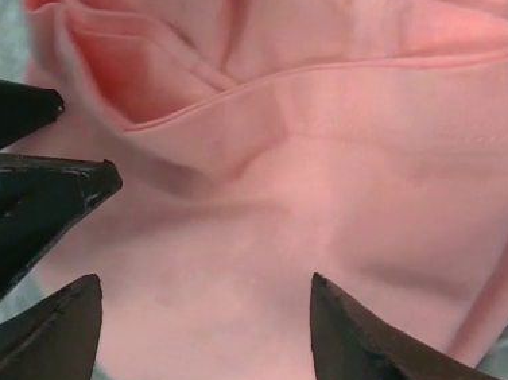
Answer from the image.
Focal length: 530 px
**Question:** How far does the arm still need to advance before the fingertips are even with the cloth at (380, 96)? Measure in cm. Reply in plain English.
**Answer:** 5.6 cm in the pointing direction.

**Question:** Relative to the gripper, how far over to the left or right is the cloth at (380, 96)? Measure in cm. Reply in plain English.
**Answer:** Just about 5.5 cm to the right.

